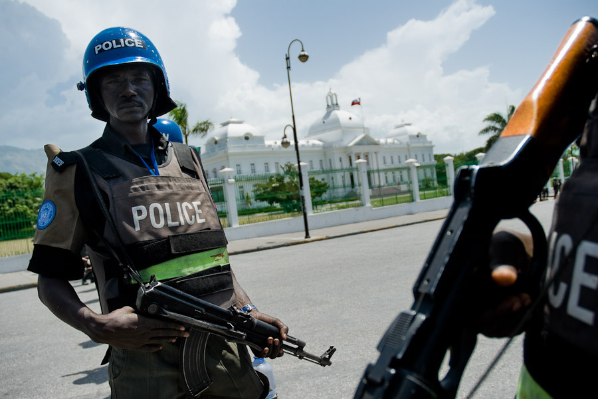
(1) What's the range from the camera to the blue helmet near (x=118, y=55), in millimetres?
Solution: Looks like 1927 millimetres.
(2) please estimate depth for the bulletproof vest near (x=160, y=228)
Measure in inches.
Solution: Roughly 74 inches from the viewpoint.
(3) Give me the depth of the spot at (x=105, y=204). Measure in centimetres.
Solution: About 187 centimetres.
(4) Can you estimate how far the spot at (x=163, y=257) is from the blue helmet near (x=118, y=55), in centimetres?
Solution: ~60 centimetres
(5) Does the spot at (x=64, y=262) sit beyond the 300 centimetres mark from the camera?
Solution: No
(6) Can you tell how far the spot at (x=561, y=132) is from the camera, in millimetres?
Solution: About 1637 millimetres from the camera.
